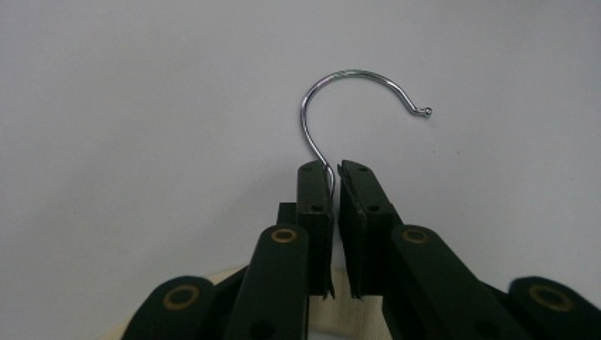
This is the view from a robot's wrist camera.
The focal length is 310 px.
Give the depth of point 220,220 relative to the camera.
10.7 centimetres from the camera.

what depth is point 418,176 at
It's 11.7 centimetres away.

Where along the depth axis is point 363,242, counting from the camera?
Maybe 7.1 centimetres.

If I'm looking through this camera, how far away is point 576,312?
It's roughly 5.0 centimetres from the lens.

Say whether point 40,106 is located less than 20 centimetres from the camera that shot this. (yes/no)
Yes.

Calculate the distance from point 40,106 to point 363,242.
~13.1 centimetres

